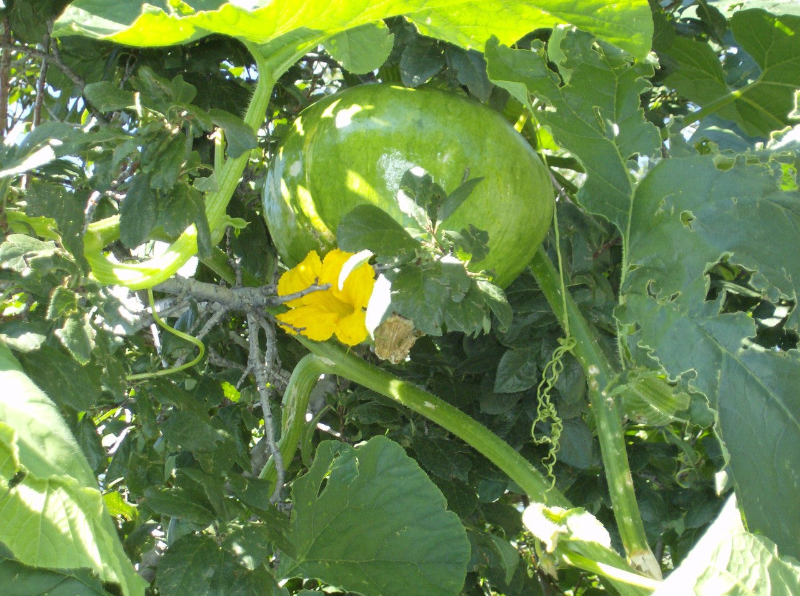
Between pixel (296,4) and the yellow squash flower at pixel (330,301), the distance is 307mm.
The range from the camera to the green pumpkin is 1133mm.
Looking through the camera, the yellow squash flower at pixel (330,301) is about 1155mm away.
